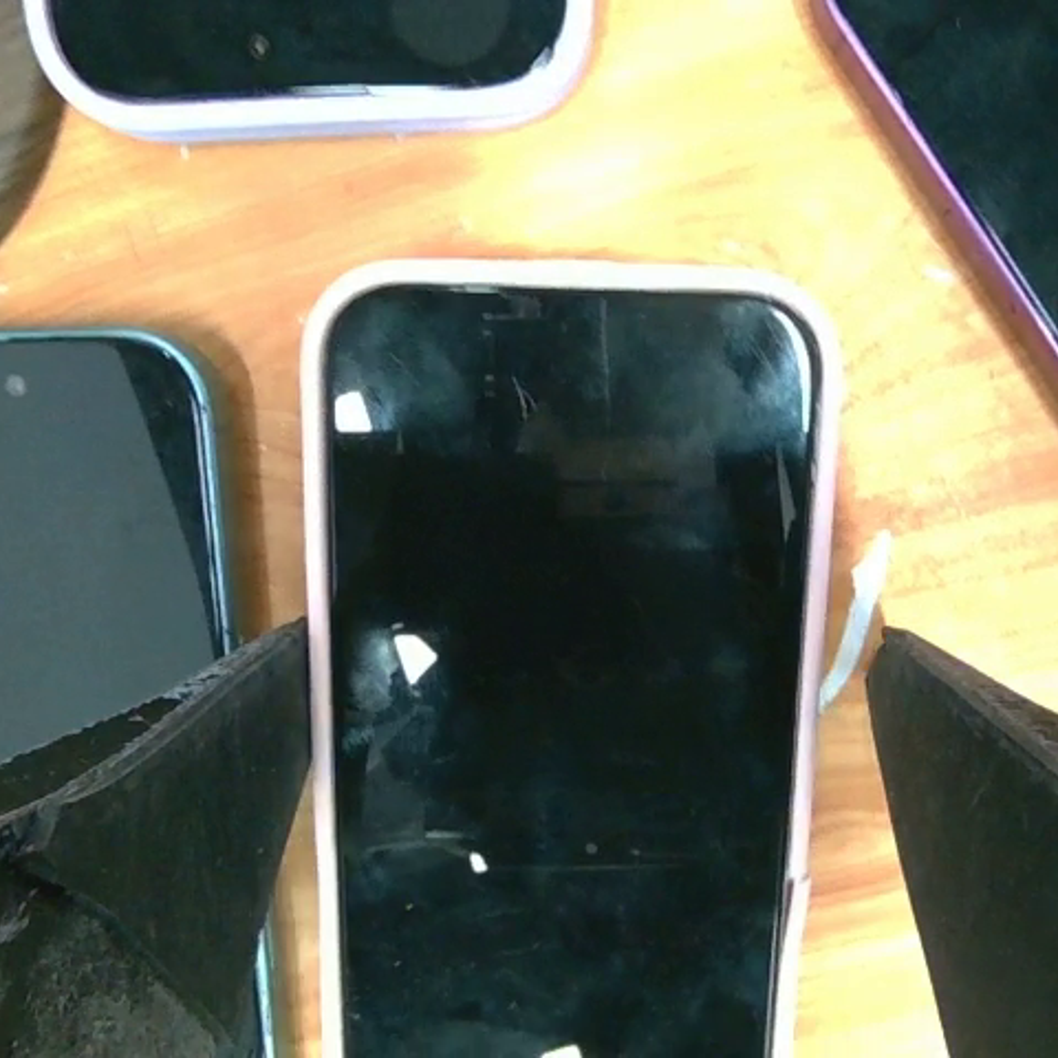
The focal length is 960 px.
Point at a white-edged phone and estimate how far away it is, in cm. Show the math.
Pixel: (232, 67)
Edges: (45, 71), (583, 71)
Span in pixels = 583 - 45 = 538 px
Real span ≈ 7.2 cm
Distance from the camera = focal length · real span / span in pixels = 960 · 7.2 / 538 = 12.8 cm
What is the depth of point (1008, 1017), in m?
0.10
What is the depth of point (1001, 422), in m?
0.14
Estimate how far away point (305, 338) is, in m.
0.13
